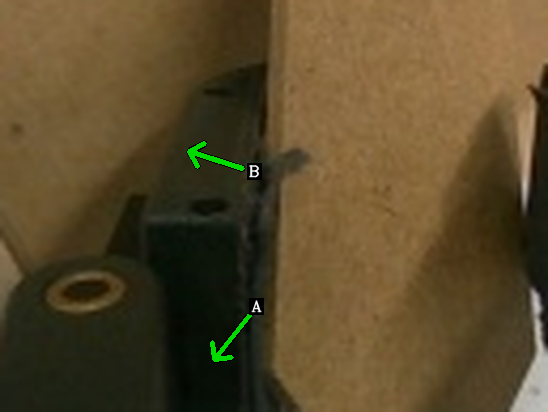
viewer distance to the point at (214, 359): 7.3 cm.
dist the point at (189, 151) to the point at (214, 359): 1.9 cm.
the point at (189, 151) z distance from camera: 8.2 cm.
